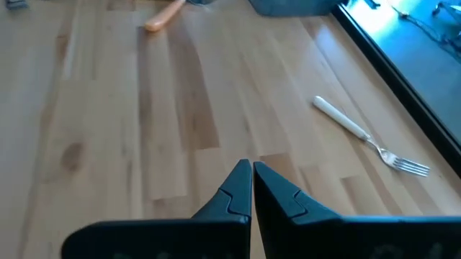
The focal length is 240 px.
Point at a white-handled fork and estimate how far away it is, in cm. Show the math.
Pixel: (400, 164)
Endpoints: (314, 105), (423, 176)
Size in the image = √((423 - 314)² + (176 - 105)²) = 130 px
True size ≈ 17.0 cm
Depth = focal length × true size / size in the image = 240 × 17.0 / 130 = 31.4 cm
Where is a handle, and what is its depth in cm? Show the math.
Pixel: (325, 107)
Endpoints: (314, 99), (368, 138)
Size in the image = √((368 - 314)² + (138 - 99)²) = 67 px
True size ≈ 9.0 cm
Depth = focal length × true size / size in the image = 240 × 9.0 / 67 = 32.2 cm
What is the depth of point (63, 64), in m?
0.293
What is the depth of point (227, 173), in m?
0.256
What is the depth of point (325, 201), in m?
0.260
